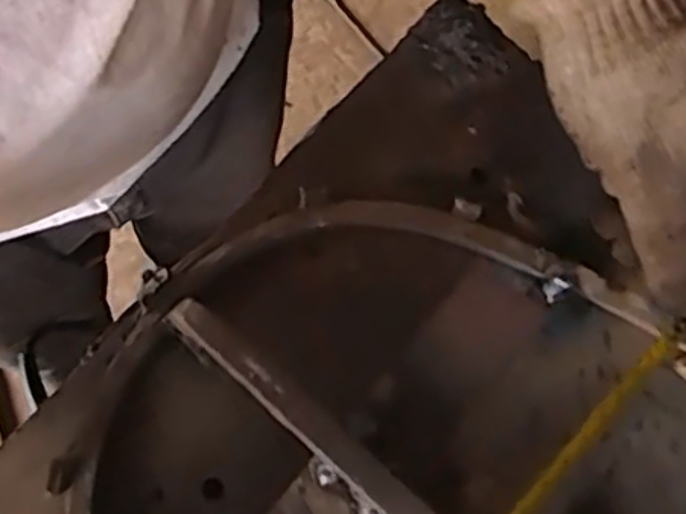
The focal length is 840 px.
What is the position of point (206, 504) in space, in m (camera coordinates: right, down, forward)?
(-0.052, 0.091, 0.337)

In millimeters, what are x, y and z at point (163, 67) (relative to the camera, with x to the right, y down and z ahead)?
(-66, -70, 305)

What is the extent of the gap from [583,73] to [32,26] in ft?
0.599

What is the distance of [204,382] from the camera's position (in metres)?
0.348

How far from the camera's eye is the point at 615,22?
28.0cm

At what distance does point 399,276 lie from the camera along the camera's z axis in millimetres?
367

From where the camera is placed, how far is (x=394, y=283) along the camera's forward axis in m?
0.368

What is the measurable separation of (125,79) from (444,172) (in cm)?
14.5

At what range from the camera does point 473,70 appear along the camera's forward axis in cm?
37.0

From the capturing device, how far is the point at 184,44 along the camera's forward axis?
0.306 m

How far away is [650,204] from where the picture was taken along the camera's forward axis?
0.959 feet

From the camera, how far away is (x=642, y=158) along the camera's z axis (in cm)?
28.7

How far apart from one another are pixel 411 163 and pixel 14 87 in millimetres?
171

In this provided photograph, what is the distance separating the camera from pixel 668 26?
0.276 m

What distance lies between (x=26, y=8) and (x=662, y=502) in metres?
0.289

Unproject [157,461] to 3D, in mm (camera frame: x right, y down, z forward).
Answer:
(-71, 76, 337)

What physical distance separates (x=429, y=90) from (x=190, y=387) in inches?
6.38
